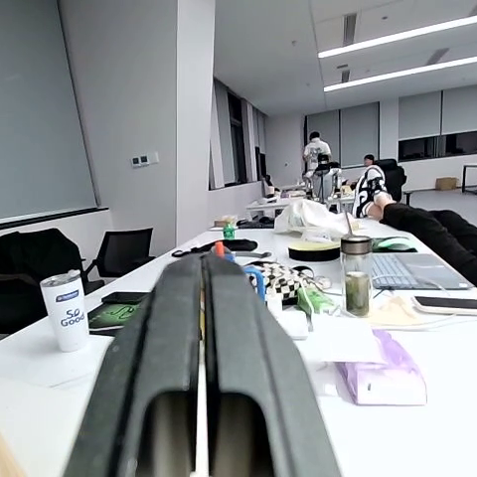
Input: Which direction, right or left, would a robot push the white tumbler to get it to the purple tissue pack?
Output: right
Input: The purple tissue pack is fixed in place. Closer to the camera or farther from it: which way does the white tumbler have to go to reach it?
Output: closer
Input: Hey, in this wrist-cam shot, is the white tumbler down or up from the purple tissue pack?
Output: up
